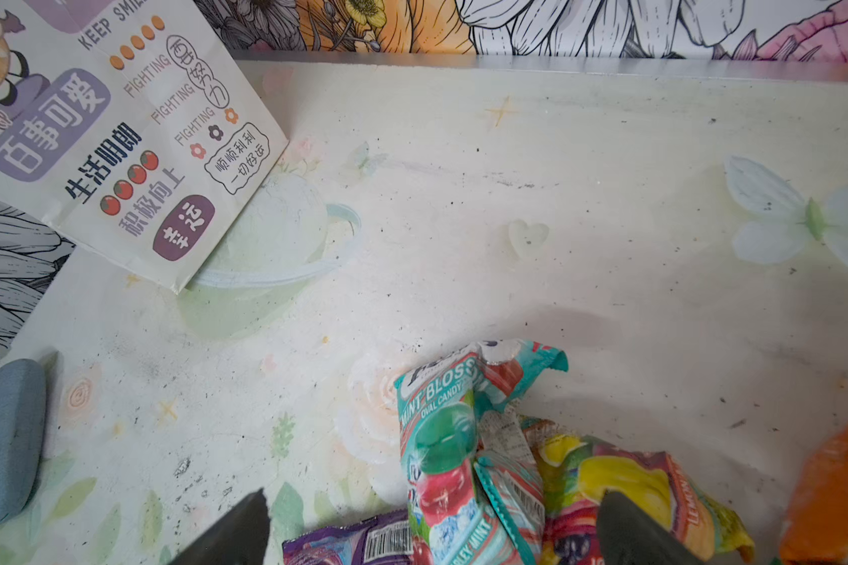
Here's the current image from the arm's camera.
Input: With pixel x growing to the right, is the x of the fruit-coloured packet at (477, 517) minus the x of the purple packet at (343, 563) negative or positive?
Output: positive
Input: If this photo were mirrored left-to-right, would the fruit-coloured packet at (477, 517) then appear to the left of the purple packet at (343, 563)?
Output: yes
